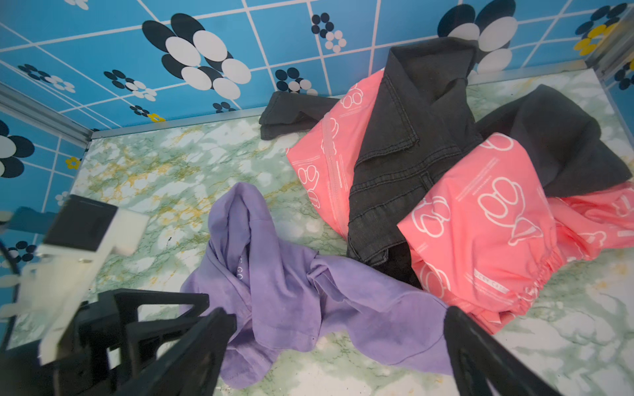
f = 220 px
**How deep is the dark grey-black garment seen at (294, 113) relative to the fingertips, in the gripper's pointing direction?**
The along-axis distance from the fingertips to the dark grey-black garment seen at (294, 113) works out to 40.0 cm.

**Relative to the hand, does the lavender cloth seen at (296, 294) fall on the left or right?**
Relative to my fingers, the lavender cloth seen at (296, 294) is on my left.

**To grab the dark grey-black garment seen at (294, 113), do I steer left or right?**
In this image, the dark grey-black garment seen at (294, 113) sits on the gripper's left.

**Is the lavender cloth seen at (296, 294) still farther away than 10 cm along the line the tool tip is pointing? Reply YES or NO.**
YES

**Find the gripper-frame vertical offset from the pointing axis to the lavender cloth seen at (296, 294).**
For the arm to point straight at the lavender cloth seen at (296, 294), its up/down shift in the gripper frame is 16.7 cm down.

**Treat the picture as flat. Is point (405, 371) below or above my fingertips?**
Point (405, 371) appears below the fingertips in the picture.

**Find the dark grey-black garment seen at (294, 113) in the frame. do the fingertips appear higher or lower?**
In the frame, the fingertips appear lower than the dark grey-black garment seen at (294, 113).

